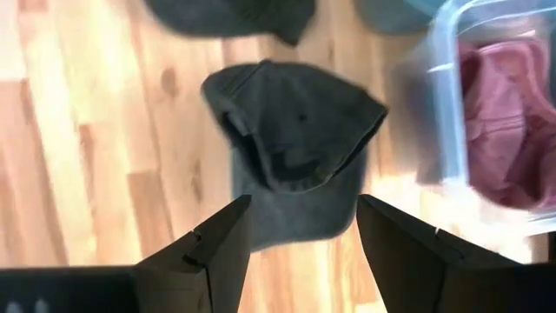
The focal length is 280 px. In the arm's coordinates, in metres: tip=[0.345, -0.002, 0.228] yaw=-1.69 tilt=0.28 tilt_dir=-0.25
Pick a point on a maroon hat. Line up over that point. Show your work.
Maroon hat: pixel (510, 113)
Going straight down, the gripper lands at: (285, 156)
Error right in the picture ≈ 0.192 m
Error up in the picture ≈ 0.045 m
Picture right, in the arm's axes = (cos(yaw), sin(yaw)) = (cos(-1.69), sin(-1.69)) = (-0.119, -0.993)
Picture up, in the arm's axes = (-sin(yaw), cos(yaw)) = (0.993, -0.119)
Move = error right × picture right + error up × picture up = 0.192 × (-0.119, -0.993) + 0.045 × (0.993, -0.119) = (0.022, -0.196) m
New position = tip + move = (0.345, -0.002) + (0.022, -0.196) = (0.367, -0.198) m
Distance to move = √(0.022² + (-0.196)²) = 0.197 m
Lined up to begin with (within 0.02 m)? 0.197 ≥ 0.02, so no
